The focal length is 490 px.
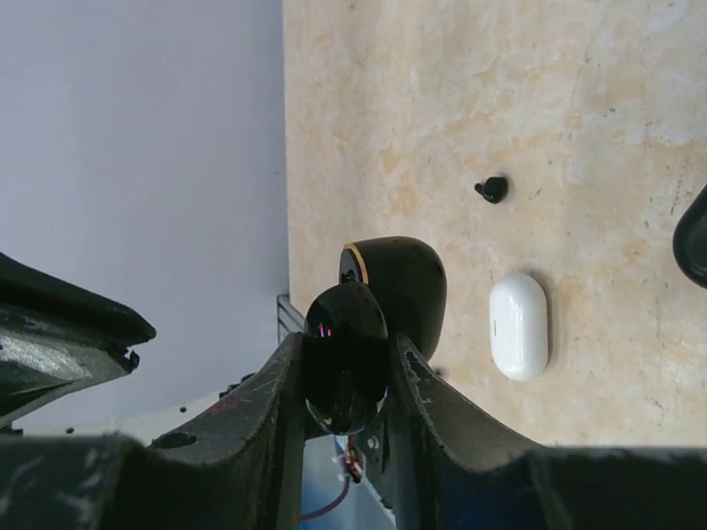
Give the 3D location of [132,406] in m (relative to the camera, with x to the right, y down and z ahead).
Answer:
(-0.357, 0.229, 0.799)

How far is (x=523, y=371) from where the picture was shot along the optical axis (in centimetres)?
29.6

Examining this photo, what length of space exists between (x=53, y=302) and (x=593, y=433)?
0.274 metres

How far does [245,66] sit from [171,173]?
0.196m

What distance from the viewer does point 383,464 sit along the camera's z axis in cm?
51.5

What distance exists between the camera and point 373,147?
1.605ft

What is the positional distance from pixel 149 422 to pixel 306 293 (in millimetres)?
352

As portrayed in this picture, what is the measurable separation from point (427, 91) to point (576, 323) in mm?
218

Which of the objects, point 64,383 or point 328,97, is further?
point 328,97

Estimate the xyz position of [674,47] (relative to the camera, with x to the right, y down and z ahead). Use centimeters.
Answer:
(14.3, -9.7, 21.6)

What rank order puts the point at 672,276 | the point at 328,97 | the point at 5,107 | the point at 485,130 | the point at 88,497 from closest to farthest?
the point at 88,497 < the point at 672,276 < the point at 485,130 < the point at 328,97 < the point at 5,107

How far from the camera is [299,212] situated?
2.353 feet

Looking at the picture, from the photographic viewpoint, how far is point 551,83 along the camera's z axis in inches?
11.06

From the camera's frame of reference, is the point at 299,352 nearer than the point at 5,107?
Yes

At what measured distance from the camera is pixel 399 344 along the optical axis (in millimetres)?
126

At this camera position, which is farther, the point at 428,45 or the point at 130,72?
the point at 130,72

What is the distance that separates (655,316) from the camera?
9.28 inches

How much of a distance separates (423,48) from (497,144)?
4.76 inches

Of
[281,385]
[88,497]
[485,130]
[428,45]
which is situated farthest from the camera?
[428,45]

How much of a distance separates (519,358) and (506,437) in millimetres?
236

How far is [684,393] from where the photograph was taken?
0.225m

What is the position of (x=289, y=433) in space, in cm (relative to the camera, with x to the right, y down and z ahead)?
(-1.2, 3.2, 9.2)

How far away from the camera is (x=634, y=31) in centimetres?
23.2
